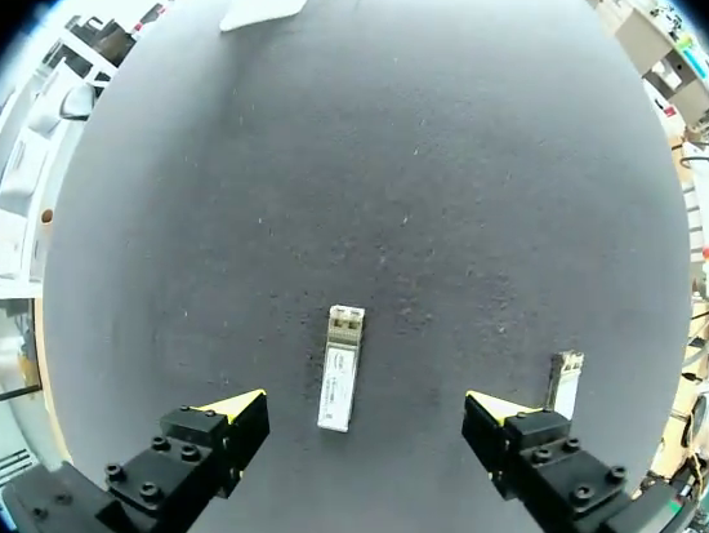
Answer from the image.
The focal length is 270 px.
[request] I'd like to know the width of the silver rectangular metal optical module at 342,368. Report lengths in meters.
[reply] Approximately 0.013 meters
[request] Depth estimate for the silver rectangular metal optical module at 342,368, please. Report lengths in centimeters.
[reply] Approximately 10.9 centimeters
